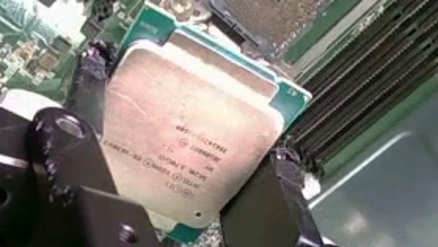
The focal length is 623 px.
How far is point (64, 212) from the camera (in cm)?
9.2
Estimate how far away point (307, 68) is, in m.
0.268
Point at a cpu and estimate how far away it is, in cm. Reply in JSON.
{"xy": [183, 150], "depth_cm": 15.2}
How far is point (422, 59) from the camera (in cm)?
26.5
